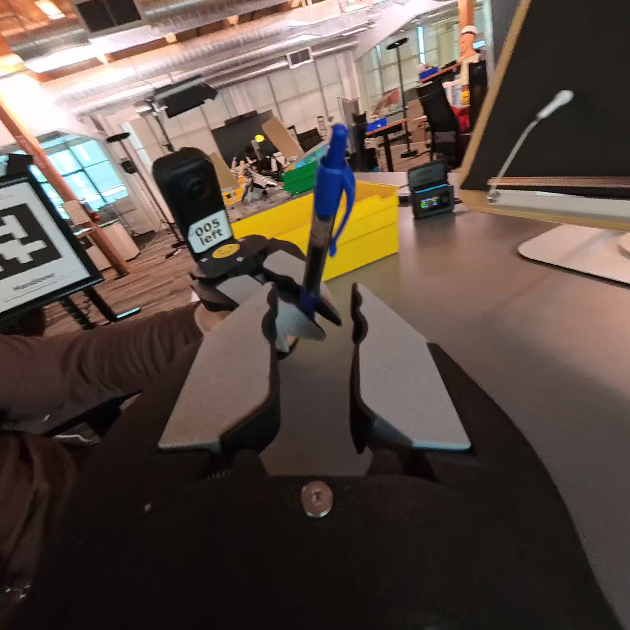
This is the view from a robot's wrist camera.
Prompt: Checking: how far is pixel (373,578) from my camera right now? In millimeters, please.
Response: The camera is 42 mm from pixel (373,578).

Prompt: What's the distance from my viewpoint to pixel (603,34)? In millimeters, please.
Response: About 217 mm.

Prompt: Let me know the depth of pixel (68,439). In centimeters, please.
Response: 36.6 cm from the camera.

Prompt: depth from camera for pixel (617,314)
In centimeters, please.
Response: Its depth is about 23.1 cm.

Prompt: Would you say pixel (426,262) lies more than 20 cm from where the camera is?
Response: Yes

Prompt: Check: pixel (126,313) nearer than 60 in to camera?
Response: No

